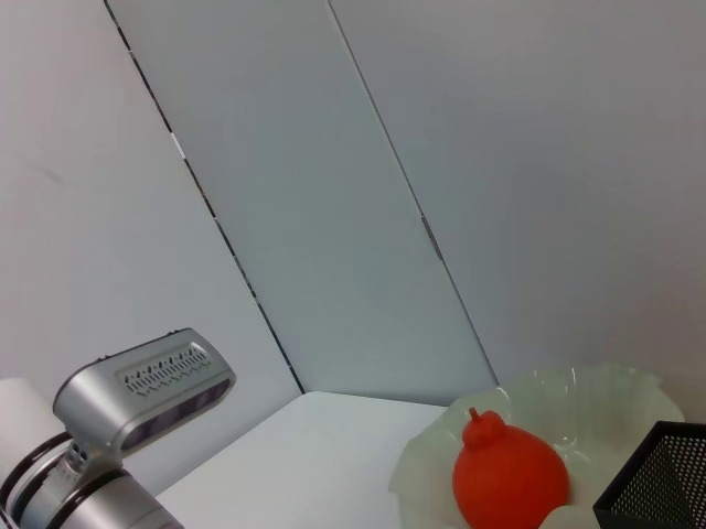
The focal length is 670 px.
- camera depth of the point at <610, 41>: 0.437 m
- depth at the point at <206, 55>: 0.799 m
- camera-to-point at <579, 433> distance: 0.547 m
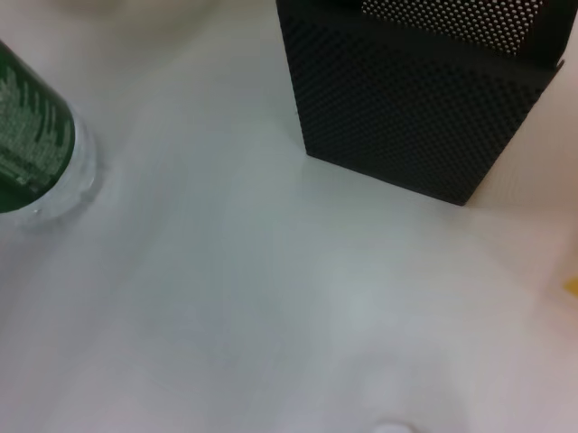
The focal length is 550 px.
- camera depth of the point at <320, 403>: 0.211 m
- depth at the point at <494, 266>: 0.219 m
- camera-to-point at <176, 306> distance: 0.227 m
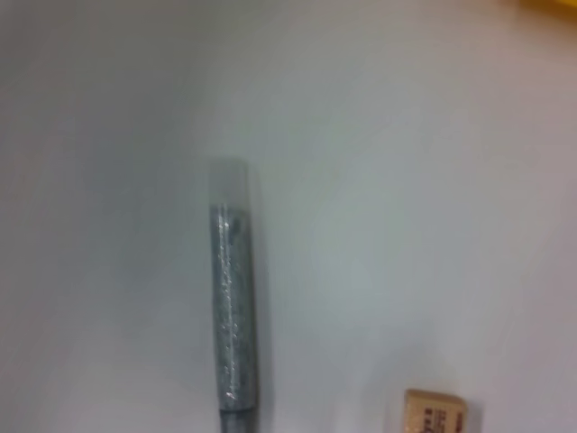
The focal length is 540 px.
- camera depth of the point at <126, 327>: 0.225 m
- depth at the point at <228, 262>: 0.216 m
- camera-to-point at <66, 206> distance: 0.231 m
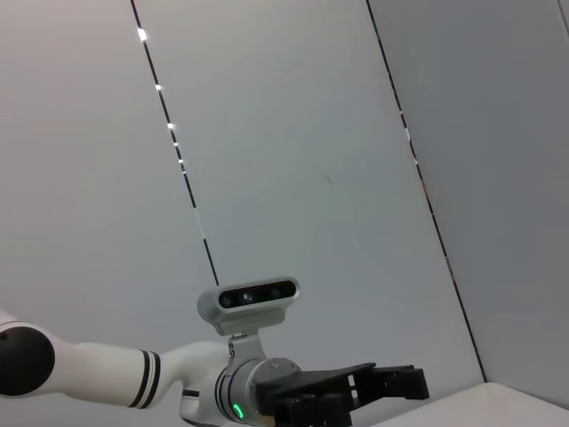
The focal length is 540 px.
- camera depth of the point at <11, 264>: 0.828 m
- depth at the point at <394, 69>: 0.981 m
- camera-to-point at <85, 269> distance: 0.849 m
